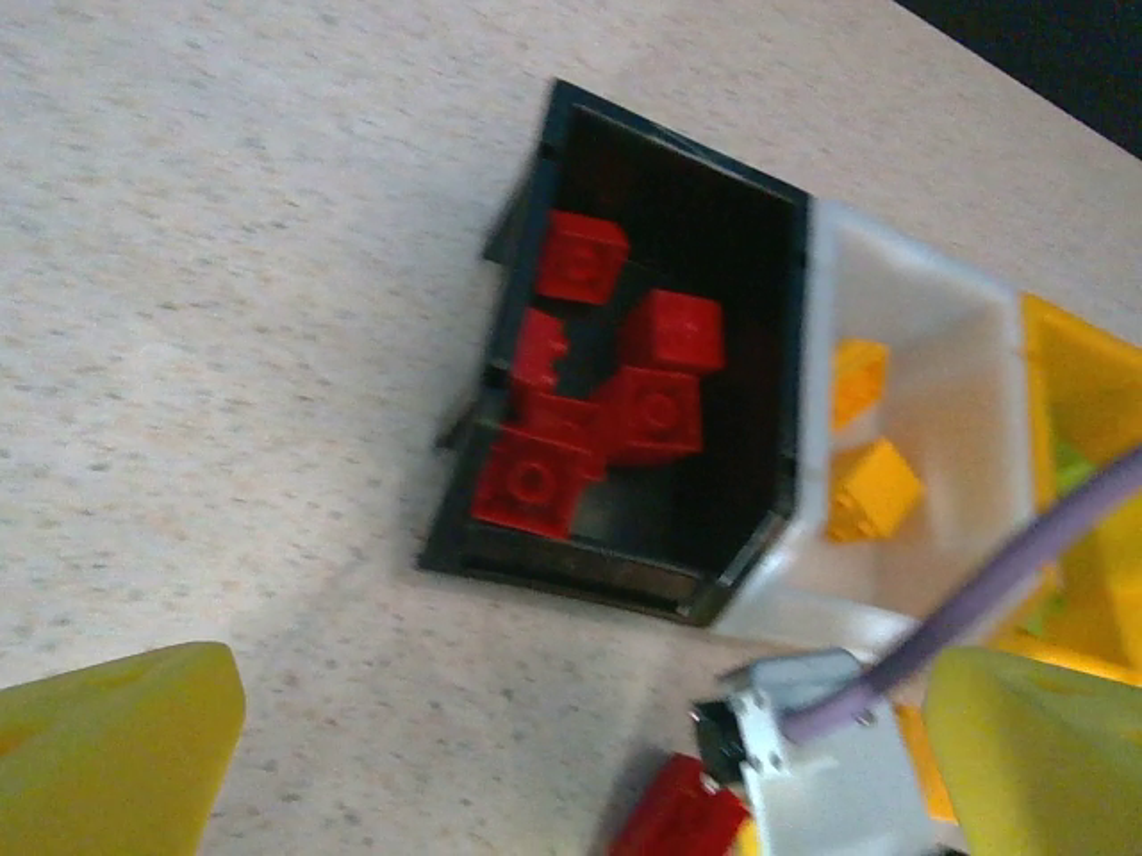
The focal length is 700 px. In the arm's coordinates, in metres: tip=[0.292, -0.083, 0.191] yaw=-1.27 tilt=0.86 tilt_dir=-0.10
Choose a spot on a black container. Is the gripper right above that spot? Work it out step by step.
Black container: at (607, 571)
Where the gripper would land: (381, 654)
Error right in the picture ≈ 0.074 m
Error up in the picture ≈ 0.030 m
Picture right, in the arm's axes = (cos(yaw), sin(yaw)) = (cos(-1.27), sin(-1.27)) = (0.296, -0.955)
Picture up, in the arm's axes = (-sin(yaw), cos(yaw)) = (0.955, 0.296)
Move = error right × picture right + error up × picture up = 0.074 × (0.296, -0.955) + 0.030 × (0.955, 0.296) = (0.051, -0.062) m
Target = tip + move = (0.292, -0.083) + (0.051, -0.062) = (0.343, -0.145) m
Distance to move = √(0.051² + (-0.062)²) = 0.080 m
Lined up (within 0.02 m)? 0.080 ≥ 0.02, so no
